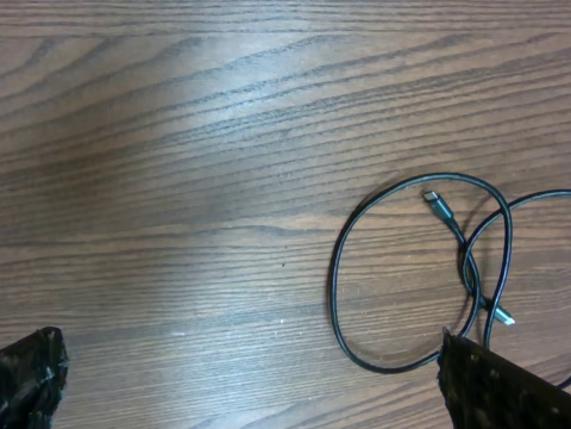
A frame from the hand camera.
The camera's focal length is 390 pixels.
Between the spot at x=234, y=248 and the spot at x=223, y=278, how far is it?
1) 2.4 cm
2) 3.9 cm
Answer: 1) 2.4 cm
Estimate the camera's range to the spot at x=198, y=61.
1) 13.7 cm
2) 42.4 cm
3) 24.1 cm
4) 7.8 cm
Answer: 3) 24.1 cm
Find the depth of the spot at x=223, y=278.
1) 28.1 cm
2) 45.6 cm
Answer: 1) 28.1 cm
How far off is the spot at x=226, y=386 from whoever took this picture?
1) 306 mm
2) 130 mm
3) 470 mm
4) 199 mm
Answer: 1) 306 mm
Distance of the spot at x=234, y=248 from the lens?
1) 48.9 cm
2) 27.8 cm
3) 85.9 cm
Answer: 2) 27.8 cm
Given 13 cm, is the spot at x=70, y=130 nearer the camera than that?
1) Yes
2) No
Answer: 2) No
